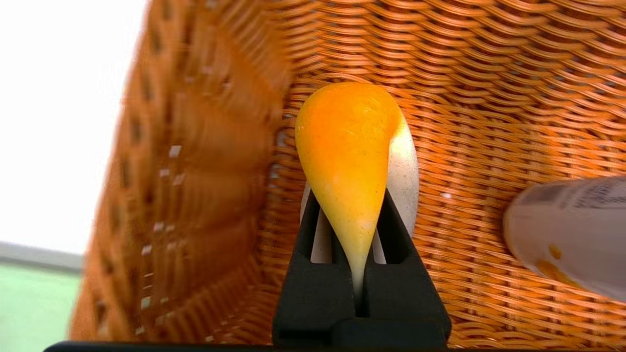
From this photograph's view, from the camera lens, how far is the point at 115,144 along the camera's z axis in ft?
0.32

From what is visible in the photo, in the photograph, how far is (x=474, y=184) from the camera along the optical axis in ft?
0.61

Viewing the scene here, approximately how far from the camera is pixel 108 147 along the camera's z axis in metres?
0.19

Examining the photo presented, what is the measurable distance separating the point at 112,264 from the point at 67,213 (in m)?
0.12

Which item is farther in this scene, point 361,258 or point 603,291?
point 603,291

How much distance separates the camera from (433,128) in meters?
0.19

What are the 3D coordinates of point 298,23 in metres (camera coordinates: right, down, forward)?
(-0.008, -0.075, 0.152)

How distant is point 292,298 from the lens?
0.07 meters

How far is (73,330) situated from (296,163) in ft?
0.39

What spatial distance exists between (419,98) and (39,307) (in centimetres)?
24.5

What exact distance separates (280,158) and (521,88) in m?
0.14

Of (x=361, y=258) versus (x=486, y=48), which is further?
(x=486, y=48)

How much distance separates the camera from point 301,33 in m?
0.16

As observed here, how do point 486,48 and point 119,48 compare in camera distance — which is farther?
point 119,48

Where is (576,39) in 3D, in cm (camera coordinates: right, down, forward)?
(11.7, -6.3, 14.1)

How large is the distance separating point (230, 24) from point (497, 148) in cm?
16.3

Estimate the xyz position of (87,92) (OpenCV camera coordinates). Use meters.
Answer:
(-0.142, -0.055, 0.197)

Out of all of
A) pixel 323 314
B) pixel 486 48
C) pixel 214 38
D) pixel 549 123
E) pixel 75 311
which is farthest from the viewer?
pixel 549 123

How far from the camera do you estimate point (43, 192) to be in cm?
18.4

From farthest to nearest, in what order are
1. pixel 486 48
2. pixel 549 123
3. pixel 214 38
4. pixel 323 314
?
pixel 549 123 → pixel 486 48 → pixel 214 38 → pixel 323 314

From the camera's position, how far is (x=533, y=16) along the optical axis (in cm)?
13.6

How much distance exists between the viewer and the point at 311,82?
0.19m

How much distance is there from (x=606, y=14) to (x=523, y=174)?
87 mm
